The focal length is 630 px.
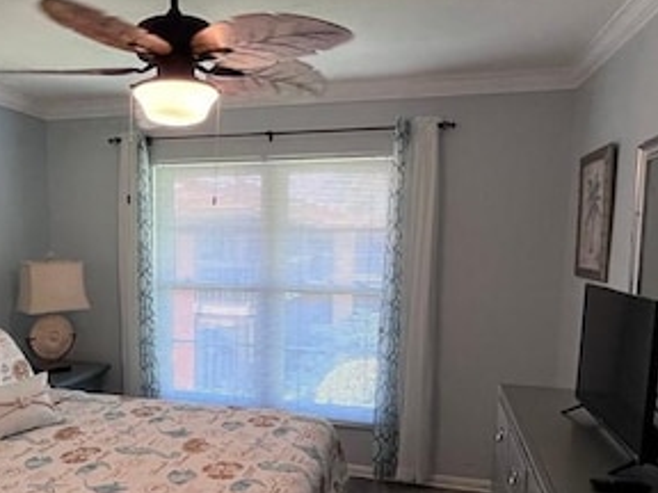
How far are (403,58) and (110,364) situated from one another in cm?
268

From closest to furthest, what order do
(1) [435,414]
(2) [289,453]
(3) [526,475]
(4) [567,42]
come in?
(3) [526,475], (2) [289,453], (4) [567,42], (1) [435,414]

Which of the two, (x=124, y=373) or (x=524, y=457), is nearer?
(x=524, y=457)

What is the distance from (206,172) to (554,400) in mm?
2469

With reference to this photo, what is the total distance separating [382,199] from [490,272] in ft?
2.47

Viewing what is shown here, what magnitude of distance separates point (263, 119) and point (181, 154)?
579 millimetres

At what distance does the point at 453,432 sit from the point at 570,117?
1895 mm

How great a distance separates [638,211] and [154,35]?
1837 millimetres

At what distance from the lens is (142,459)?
2.32 m

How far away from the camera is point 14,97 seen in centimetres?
385

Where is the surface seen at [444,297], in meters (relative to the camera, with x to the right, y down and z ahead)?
(0.64, 0.32, 3.89)

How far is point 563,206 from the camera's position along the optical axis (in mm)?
3826

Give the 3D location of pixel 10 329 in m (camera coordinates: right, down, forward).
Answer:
(-2.09, 0.54, 3.80)

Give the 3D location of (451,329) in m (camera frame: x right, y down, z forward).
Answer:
(0.69, 0.51, 3.89)

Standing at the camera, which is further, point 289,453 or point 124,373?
point 124,373

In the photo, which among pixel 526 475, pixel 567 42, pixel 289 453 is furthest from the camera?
pixel 567 42

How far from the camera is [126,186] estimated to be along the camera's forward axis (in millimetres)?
4049

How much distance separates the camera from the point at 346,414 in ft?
13.1

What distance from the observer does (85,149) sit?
4196 millimetres

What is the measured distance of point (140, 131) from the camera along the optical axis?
4047 mm

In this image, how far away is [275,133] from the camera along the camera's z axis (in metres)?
3.98

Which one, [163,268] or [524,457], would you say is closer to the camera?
[524,457]

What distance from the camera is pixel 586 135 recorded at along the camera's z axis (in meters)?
3.56
